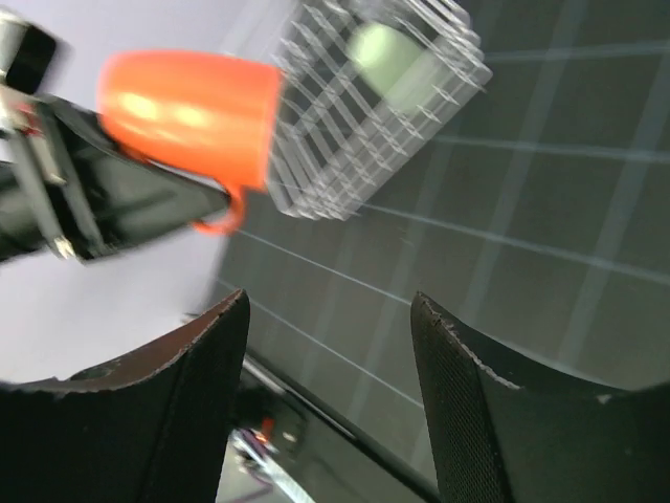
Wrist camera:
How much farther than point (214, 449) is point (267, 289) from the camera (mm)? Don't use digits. six hundred nine millimetres
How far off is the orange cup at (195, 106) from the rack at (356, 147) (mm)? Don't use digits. four hundred twenty-two millimetres
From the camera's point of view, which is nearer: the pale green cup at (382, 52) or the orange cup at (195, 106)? the orange cup
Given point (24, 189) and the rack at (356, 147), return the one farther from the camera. the rack at (356, 147)
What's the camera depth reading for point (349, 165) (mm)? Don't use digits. six hundred thirty-seven millimetres
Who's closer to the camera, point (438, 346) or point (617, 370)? point (438, 346)
